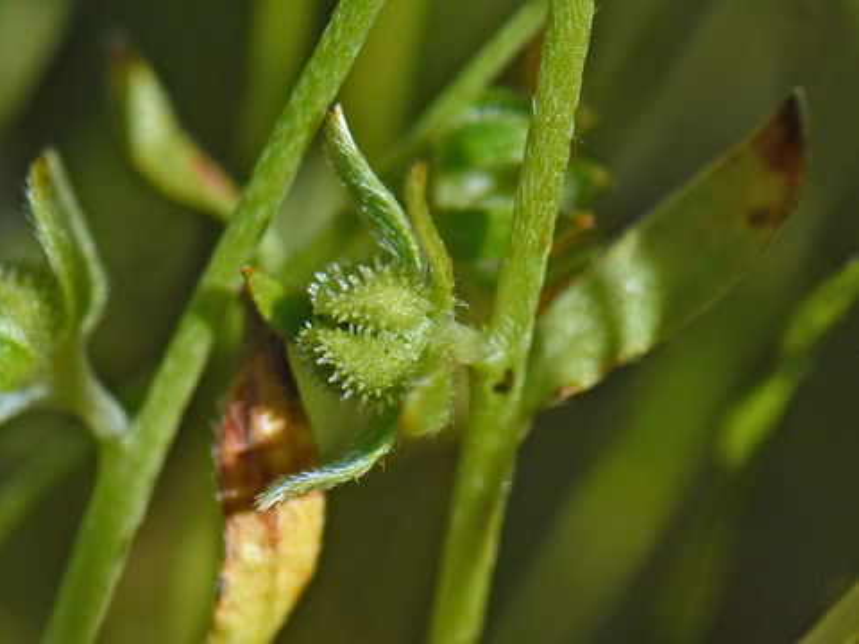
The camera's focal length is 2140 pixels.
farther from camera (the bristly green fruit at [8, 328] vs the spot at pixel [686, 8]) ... the spot at pixel [686, 8]
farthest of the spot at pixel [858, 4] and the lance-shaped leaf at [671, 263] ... the spot at pixel [858, 4]
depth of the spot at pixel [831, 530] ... 9.1 cm
